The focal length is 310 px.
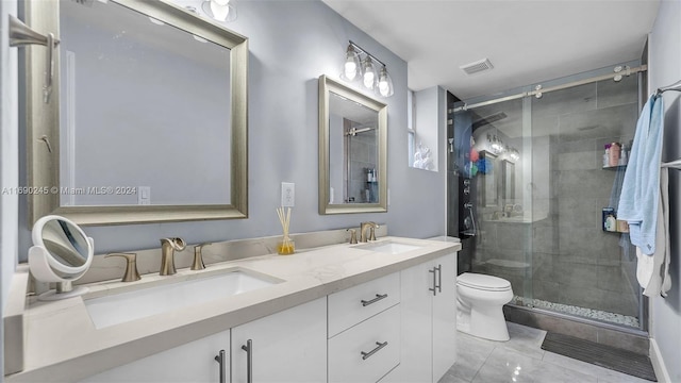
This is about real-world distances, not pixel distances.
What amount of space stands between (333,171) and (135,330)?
1373 millimetres

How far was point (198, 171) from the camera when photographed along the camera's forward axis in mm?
1269

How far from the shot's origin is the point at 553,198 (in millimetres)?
2994

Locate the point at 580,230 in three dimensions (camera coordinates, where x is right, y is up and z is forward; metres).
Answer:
(2.26, -0.37, 2.89)

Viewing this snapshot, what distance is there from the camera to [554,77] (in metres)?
2.89

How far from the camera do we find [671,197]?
5.83 feet

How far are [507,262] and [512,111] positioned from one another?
5.10ft

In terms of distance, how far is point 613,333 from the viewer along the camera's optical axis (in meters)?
2.37

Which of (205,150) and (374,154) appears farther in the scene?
(374,154)

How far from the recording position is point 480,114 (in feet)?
10.8

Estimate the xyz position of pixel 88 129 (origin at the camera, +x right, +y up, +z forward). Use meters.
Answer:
(-0.81, 0.20, 0.99)

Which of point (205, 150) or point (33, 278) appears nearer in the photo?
point (33, 278)

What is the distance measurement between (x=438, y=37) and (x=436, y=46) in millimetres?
123

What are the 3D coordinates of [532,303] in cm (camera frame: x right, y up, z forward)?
(183, -107, 293)

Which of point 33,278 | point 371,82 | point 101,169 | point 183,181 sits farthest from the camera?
point 371,82

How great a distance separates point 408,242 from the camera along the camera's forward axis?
6.59 ft

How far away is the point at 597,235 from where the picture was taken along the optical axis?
110 inches

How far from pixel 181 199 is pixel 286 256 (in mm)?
519

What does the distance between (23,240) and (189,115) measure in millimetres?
653

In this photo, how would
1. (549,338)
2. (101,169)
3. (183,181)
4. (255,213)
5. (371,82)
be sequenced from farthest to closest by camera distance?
1. (549,338)
2. (371,82)
3. (255,213)
4. (183,181)
5. (101,169)

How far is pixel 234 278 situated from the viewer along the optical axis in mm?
1212

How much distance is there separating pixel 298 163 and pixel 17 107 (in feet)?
3.46

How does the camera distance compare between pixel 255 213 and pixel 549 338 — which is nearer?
pixel 255 213
